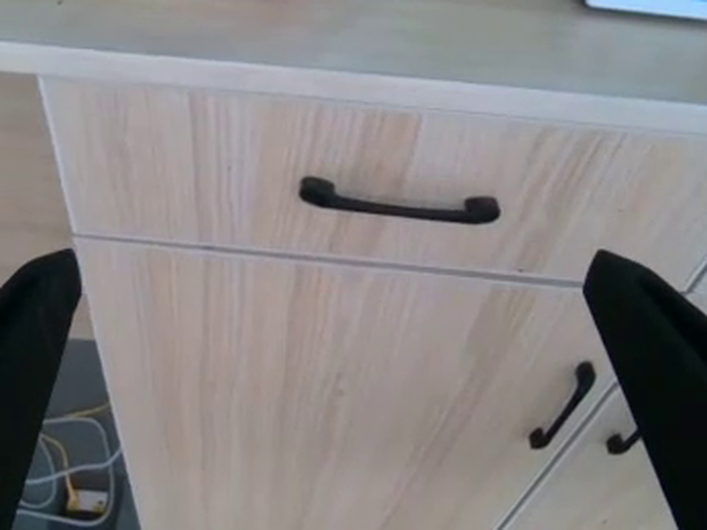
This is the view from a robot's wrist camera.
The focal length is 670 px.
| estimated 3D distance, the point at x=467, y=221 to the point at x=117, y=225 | 0.232 m. |
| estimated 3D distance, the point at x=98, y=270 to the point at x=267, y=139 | 0.176 m. |
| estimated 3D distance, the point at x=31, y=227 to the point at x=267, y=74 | 0.881 m. |
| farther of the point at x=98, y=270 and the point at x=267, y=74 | The point at x=98, y=270. |
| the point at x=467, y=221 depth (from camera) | 0.431 m. |
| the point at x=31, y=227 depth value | 1.093 m. |
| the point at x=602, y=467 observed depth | 0.692 m. |
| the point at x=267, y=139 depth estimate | 0.396 m. |
